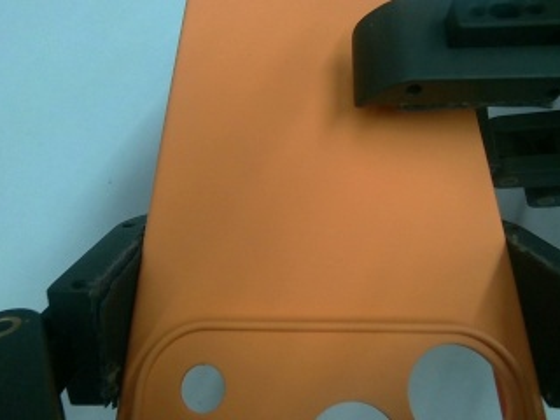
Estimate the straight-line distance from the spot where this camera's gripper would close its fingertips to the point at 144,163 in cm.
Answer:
10.5

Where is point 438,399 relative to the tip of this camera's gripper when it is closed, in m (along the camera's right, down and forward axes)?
(0.053, 0.070, 0.039)

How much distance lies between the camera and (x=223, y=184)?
0.281 ft

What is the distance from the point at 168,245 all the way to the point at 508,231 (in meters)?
0.07

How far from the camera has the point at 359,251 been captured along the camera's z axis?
8.0cm

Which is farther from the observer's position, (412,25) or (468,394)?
(468,394)

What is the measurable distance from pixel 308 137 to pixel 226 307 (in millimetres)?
42

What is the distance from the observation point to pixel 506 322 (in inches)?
2.98

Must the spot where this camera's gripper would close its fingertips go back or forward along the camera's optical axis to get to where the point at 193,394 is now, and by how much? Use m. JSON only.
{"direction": "forward", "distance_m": 0.030}

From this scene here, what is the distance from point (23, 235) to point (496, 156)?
18.2 centimetres

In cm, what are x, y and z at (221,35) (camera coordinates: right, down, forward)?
(-1.5, -4.6, 9.9)

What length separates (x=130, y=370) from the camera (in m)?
0.07

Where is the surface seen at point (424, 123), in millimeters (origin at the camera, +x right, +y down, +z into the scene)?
(33, -20, 86)

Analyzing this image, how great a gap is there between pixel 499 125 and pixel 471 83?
3.9 cm

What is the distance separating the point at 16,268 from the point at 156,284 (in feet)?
0.39

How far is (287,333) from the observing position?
0.245 feet

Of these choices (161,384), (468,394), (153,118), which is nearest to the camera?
(161,384)

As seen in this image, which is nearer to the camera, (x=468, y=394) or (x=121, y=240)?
(x=121, y=240)

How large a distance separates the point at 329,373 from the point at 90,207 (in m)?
0.14

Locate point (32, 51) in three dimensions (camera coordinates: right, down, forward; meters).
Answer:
(-0.133, -0.085, 0.200)

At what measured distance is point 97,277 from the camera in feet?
0.22

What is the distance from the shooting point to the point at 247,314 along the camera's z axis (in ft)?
0.25

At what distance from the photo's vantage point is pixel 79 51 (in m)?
0.20

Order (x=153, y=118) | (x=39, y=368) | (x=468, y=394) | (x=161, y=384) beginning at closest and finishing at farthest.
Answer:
(x=39, y=368) → (x=161, y=384) → (x=468, y=394) → (x=153, y=118)

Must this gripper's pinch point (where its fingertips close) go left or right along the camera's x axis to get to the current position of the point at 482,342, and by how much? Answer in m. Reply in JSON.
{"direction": "right", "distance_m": 0.030}

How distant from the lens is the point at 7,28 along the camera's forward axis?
0.673 feet
